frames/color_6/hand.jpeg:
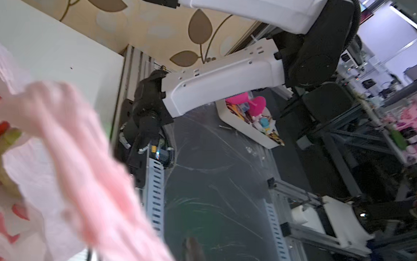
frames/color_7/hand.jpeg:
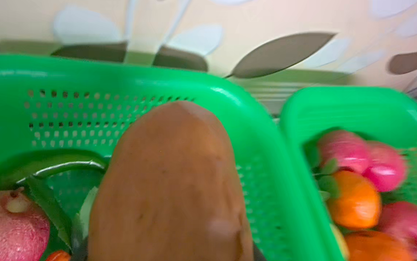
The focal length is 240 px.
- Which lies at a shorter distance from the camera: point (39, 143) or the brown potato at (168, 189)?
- The brown potato at (168, 189).
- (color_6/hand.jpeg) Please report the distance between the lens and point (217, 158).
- 26.7 inches.
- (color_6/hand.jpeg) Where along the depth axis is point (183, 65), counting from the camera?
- 30.3 inches.
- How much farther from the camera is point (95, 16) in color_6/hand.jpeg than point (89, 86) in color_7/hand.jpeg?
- 17.6 inches.
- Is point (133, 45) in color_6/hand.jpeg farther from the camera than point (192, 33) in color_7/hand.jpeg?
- Yes.
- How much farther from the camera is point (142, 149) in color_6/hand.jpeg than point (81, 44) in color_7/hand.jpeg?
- 11.7 inches.
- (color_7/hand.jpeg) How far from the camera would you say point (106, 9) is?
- 6.6 inches.
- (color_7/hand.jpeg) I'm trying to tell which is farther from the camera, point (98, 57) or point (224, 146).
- Point (98, 57).
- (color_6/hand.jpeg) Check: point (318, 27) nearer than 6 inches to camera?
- No.
